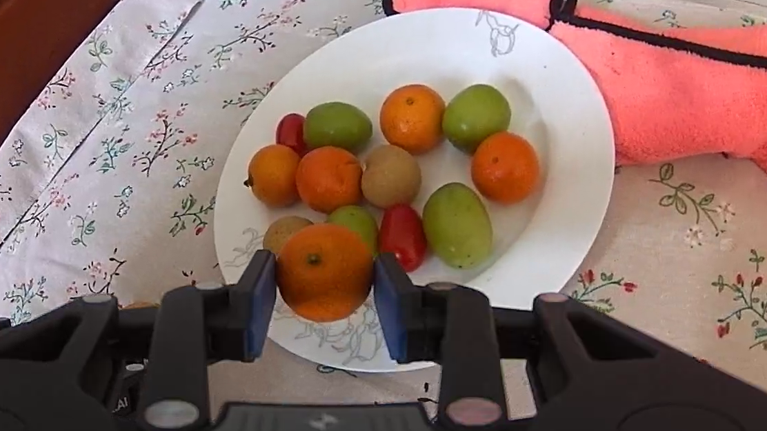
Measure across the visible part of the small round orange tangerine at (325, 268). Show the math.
Real size ≈ 2.7 cm
Opposite edges: (325, 223), (325, 322)
Apparent size = 322 - 223 = 99 px
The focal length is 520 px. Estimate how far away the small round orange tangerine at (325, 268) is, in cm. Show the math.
Distance from the camera = focal length × real size / apparent size = 520 × 2.7 / 99 = 14.2 cm
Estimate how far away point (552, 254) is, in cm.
18.9
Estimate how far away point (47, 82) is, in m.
0.43
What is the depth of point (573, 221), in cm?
19.2
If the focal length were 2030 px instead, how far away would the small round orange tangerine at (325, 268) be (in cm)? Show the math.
Distance from the camera = focal length × real size / apparent size = 2030 × 2.7 / 99 = 55.4 cm
